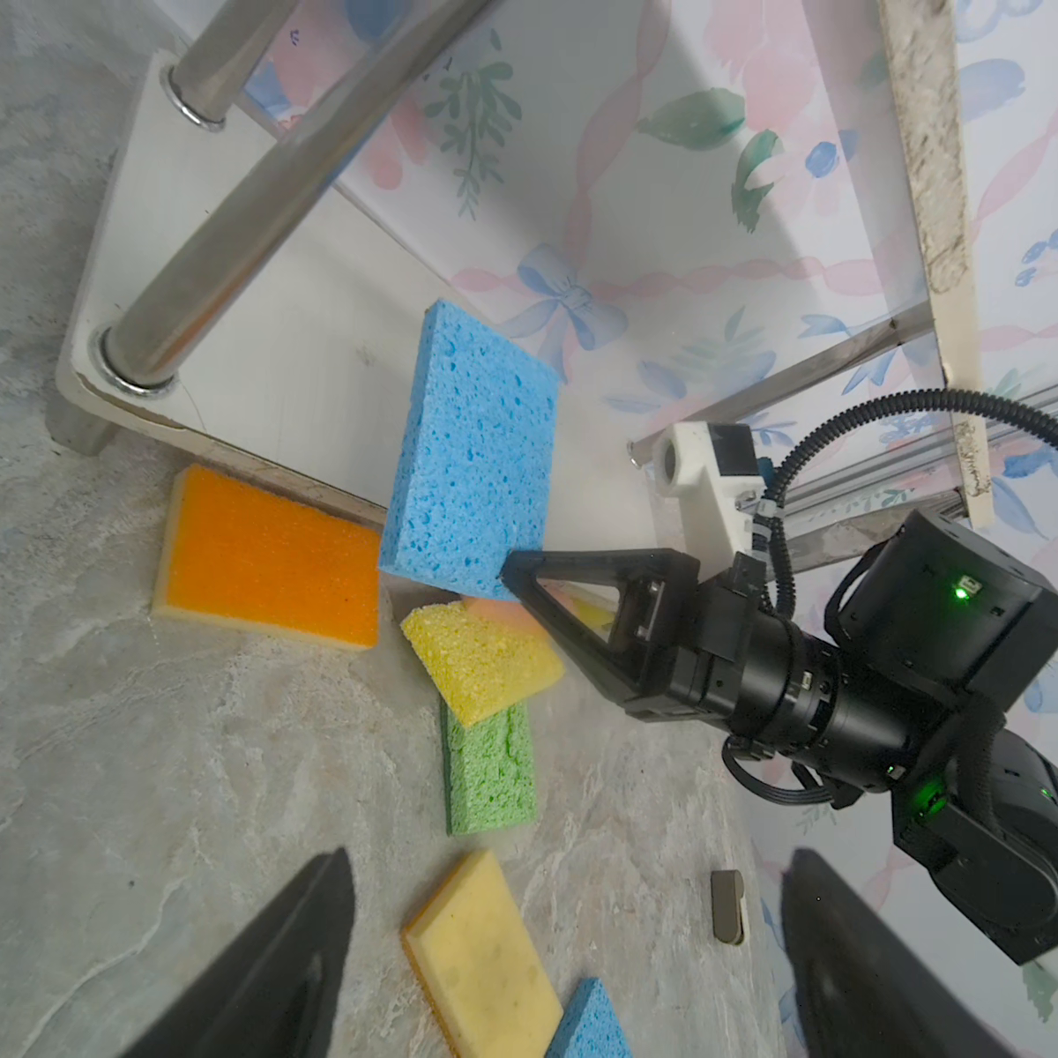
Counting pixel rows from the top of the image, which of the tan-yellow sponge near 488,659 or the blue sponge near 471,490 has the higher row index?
The tan-yellow sponge.
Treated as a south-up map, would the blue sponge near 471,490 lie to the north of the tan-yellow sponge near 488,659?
No.
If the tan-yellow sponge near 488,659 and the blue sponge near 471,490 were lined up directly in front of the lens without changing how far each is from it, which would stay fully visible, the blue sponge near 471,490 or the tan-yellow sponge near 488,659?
The blue sponge.
